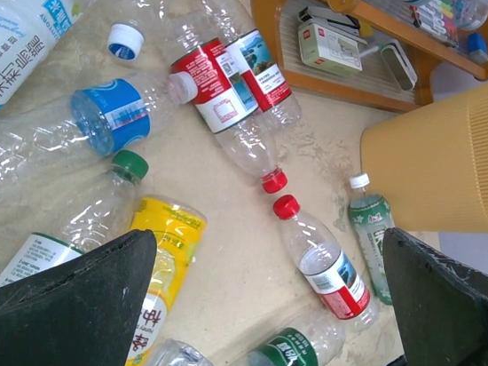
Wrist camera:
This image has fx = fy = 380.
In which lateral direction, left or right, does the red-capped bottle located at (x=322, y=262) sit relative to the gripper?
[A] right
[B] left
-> [A] right
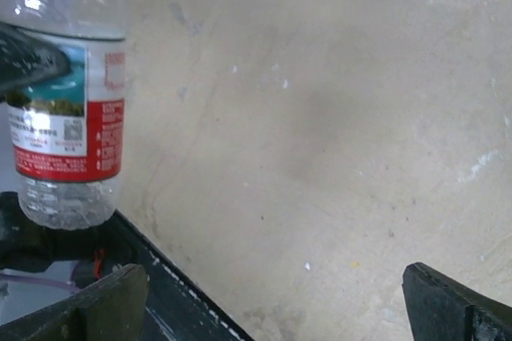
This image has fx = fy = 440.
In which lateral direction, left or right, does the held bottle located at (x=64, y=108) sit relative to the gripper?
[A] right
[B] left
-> [B] left
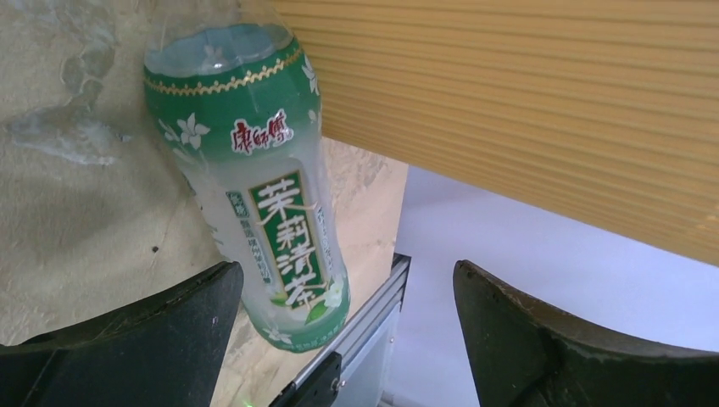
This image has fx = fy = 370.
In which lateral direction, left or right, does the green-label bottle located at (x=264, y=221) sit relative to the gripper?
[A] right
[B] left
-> [B] left
